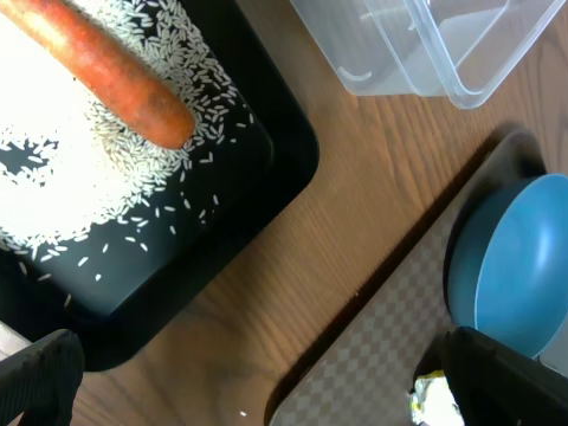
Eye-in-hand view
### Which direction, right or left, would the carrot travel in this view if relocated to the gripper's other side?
right

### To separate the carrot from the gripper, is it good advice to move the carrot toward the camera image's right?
no

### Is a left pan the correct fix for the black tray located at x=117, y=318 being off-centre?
yes

